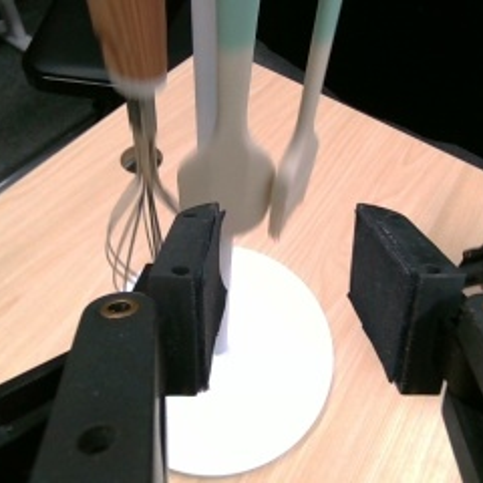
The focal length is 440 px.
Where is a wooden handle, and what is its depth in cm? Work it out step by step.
Location: (139, 63)
Opposite edges: (103, 48), (166, 48)
Size in pixels = 166 − 103 = 63 px
Physical size ≈ 1.7 cm
Distance = focal length × physical size ÷ size in pixels = 440 × 1.7 ÷ 63 = 11.9 cm
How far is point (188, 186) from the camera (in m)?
0.180
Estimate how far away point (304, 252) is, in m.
0.466
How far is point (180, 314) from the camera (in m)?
0.080
